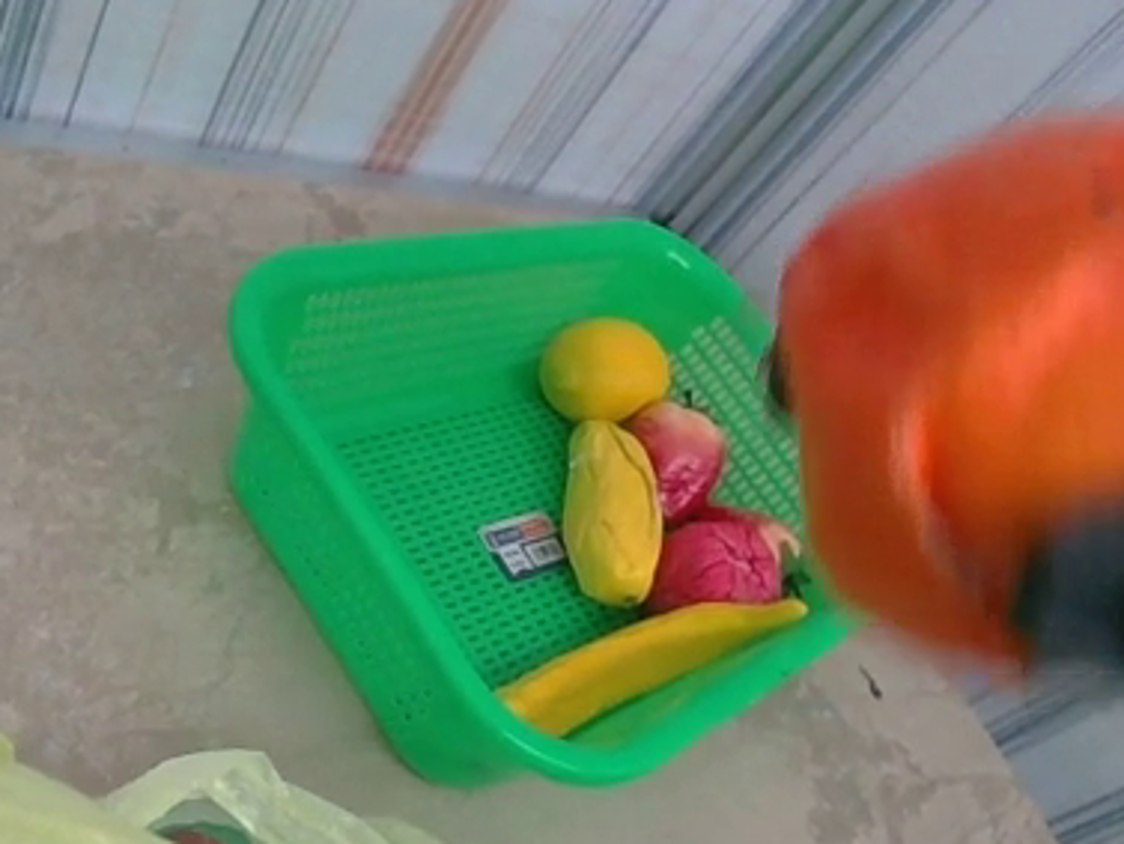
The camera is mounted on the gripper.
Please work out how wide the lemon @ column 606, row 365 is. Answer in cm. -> 7.8 cm
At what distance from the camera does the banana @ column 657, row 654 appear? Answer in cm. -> 57.1 cm
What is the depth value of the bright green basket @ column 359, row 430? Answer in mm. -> 600 mm
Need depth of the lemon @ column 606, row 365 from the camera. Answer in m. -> 0.659 m
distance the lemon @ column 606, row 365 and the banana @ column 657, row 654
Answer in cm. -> 18.1 cm
